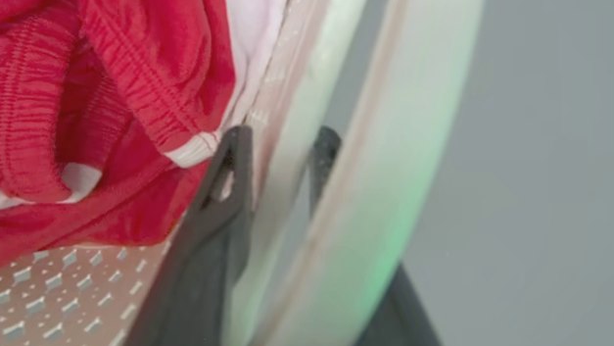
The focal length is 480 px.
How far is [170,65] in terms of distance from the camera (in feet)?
0.545

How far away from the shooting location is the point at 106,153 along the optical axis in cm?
18.9

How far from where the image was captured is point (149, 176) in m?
0.192

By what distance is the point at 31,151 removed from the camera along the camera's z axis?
0.164 meters

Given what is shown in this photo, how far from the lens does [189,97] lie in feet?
0.560

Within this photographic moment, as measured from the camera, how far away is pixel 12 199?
17.7 cm

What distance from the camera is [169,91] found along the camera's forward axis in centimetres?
16.7
